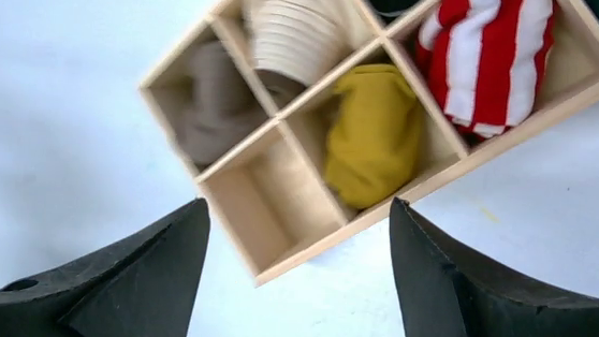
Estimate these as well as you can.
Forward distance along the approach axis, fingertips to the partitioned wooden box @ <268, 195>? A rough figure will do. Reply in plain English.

10 centimetres ahead.

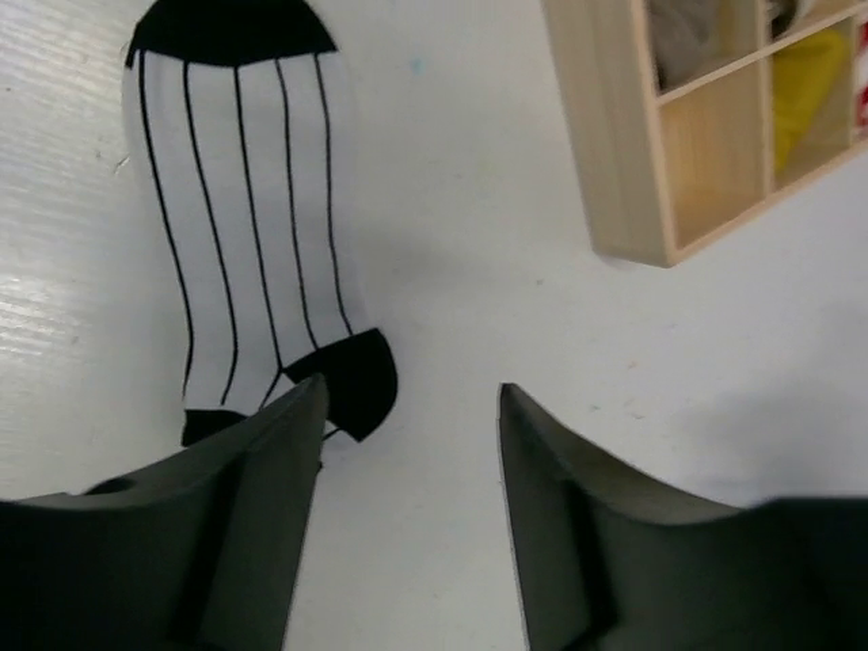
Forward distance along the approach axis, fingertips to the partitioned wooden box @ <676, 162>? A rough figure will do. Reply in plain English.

19 centimetres ahead.

